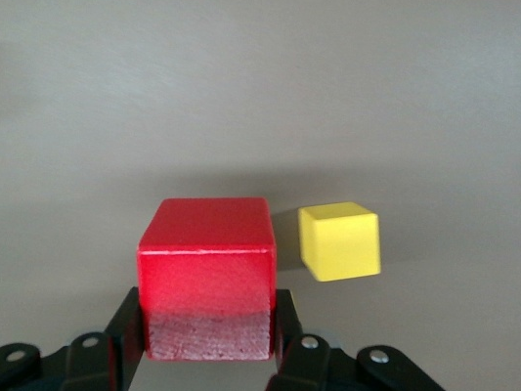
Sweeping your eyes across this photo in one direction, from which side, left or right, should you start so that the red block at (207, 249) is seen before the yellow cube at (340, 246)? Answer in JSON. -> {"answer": "left"}
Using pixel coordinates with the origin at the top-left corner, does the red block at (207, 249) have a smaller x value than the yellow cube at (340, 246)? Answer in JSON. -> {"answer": "yes"}
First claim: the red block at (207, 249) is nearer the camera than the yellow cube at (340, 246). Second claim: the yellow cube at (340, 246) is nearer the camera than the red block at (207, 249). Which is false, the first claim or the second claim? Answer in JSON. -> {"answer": "the second claim"}
